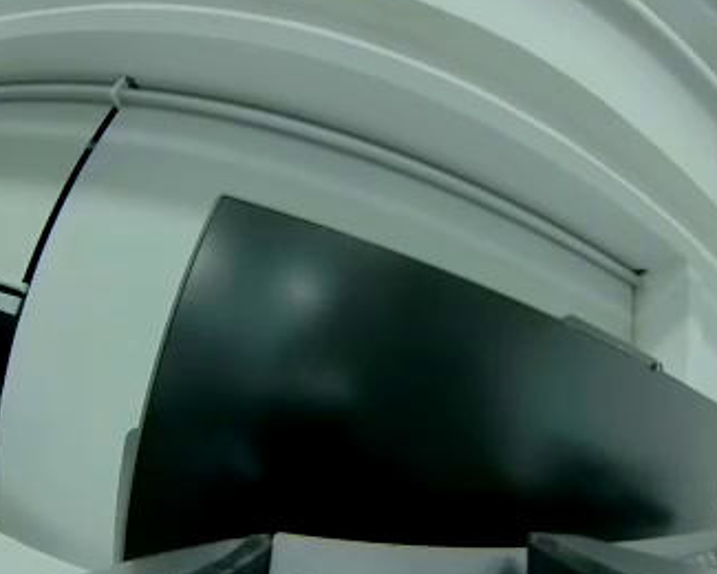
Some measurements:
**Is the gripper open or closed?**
The gripper is open.

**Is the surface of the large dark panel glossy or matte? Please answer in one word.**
Glossy

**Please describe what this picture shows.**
The picture shows a large dark screen-like panel in front of a pale wall with a horizontal pipe running across it, with the tips of a gripper visible at the bottom edge.

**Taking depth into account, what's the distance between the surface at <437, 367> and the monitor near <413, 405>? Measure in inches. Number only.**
0.9

